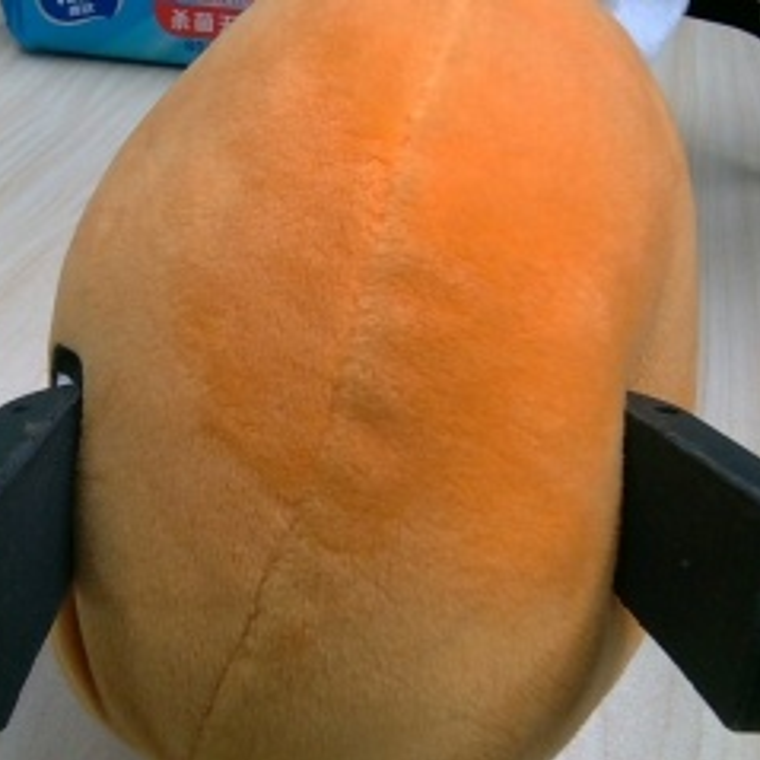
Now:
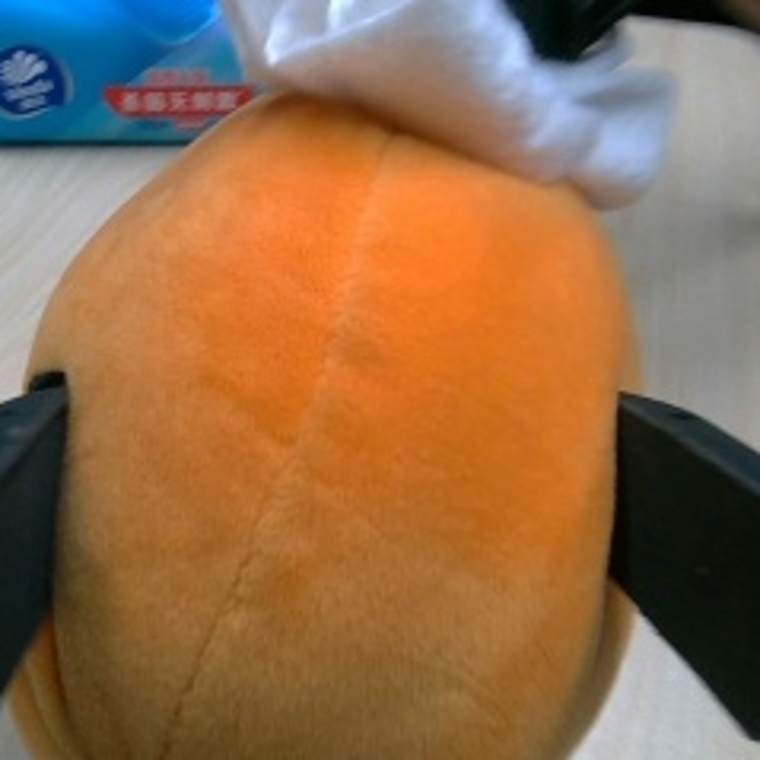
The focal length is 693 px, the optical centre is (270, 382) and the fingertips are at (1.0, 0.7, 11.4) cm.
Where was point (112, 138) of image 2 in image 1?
[156, 57]
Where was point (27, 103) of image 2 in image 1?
[73, 9]
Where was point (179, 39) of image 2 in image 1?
out of view
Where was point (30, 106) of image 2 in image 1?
[76, 13]
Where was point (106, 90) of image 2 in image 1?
[157, 4]
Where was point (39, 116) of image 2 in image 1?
[84, 24]
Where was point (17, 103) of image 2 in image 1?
[64, 8]
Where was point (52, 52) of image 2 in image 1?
out of view
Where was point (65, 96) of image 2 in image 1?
[114, 6]
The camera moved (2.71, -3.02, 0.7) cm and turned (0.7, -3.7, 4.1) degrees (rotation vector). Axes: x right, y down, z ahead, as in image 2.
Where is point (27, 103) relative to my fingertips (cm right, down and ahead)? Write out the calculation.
Match in image 1: (73, 9)
Lens distortion: small
Without the rotation = (73, 9) rotated by (-0.7, 3.7, -4.1) degrees = (97, 39)
Shift in x = 97 − 27 = 70 px
Pixels from centre = 97 − 270 = -173 px
Depth = (focal length × move right − pixels from centre × move ahead) ÷ shift = (693 × 2.71 − (-173) × 0.7) ÷ 70 = (1878.03 − (-121.1)) ÷ 70 = 1999.13 ÷ 70 = 28.6 cm
Right of the camera = (x − centre x) × depth ÷ focal length = (27 − 270) × 28.6 ÷ 693 = -10.0 cm
Down from the camera = (y − centre y) × depth ÷ focal length = (103 − 382) × 28.6 ÷ 693 = -11.5 cm
From the fingertips = (right, down, depth) − fingertips = (-10.0, -11.5, 28.6) − (1.0, 0.7, 11.4) = (-11.0, -12.2, 17.2) cm
Would closing now pinch that exact spot? no
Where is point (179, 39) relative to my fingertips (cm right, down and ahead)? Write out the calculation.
Match in image 1: out of view, so can't triangulate
Depth by eye ≈ 26.5 cm
Right of the camera = (x − centre x) × depth ÷ focal length = (179 − 270) × 26.5 ÷ 693 = -3.5 cm
Down from the camera = (y − centre y) × depth ÷ focal length = (39 − 382) × 26.5 ÷ 693 = -13.1 cm
From the fingertips = (right, down, depth) − fingertips = (-3.5, -13.1, 26.5) − (1.0, 0.7, 11.4) = (-4.5, -13.8, 15.1) cm
Would closing now pinch that exact spot? no
